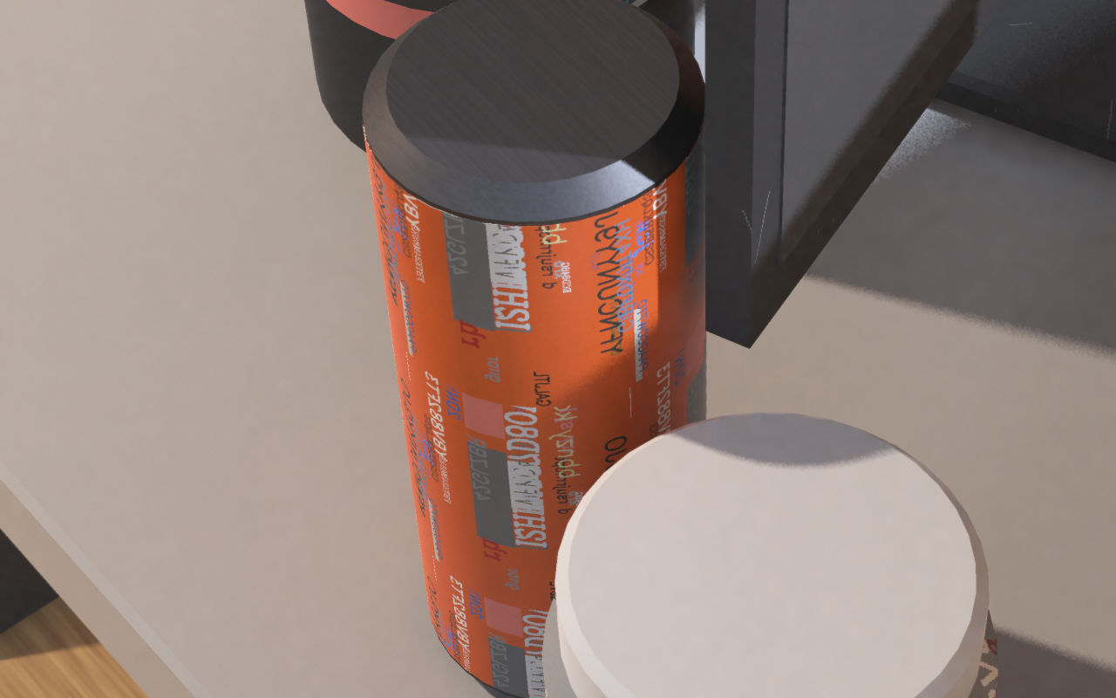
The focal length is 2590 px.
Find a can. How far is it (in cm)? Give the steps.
Position in the image: (533, 287)
Endpoints: (393, 349), (706, 347)
Size in pixels = √((706 - 393)² + (349 - 347)²) = 313 px
Actual size ≈ 5.2 cm
Distance = focal length · actual size / size in pixels = 2590 · 5.2 / 313 = 43.0 cm
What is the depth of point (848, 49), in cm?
39.5
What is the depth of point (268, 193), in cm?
57.3
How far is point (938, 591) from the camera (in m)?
0.374
